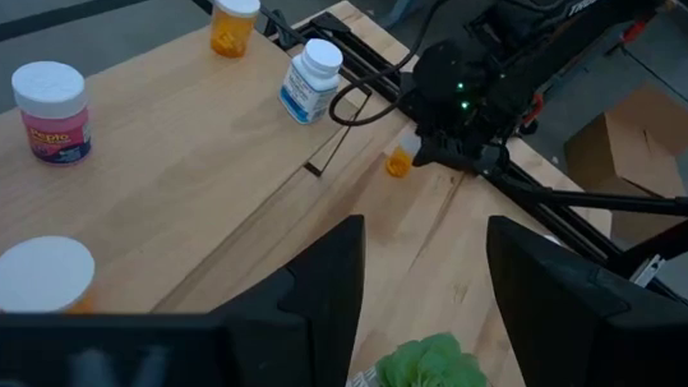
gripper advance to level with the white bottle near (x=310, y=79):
321mm
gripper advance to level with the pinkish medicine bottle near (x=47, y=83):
179mm
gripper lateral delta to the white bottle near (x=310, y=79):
93mm left
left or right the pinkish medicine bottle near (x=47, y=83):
Left
